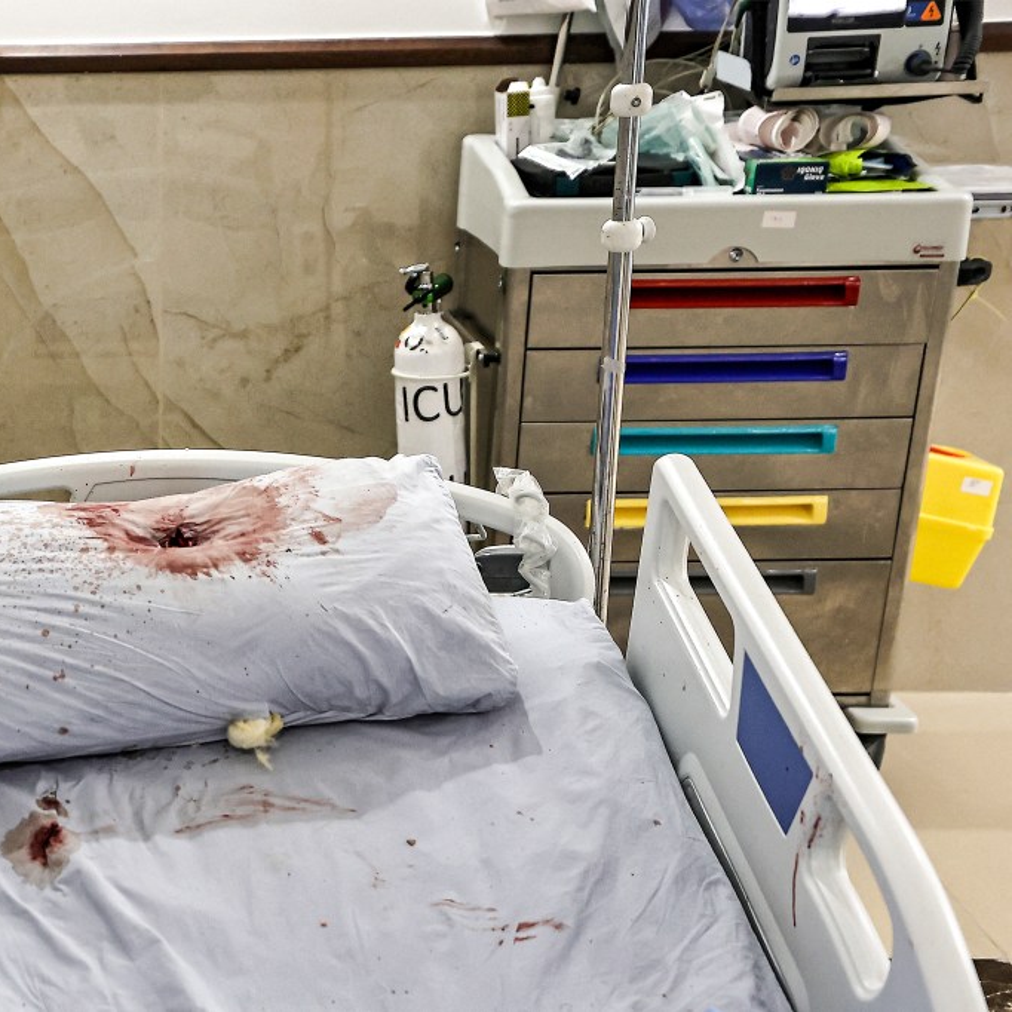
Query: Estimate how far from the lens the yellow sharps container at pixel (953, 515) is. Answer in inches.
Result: 137.2 in, roughly.
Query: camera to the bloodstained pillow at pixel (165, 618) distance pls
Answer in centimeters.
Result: Depth: 233.0 cm.
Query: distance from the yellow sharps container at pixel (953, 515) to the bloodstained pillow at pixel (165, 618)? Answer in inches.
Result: Roughly 64.3 in.
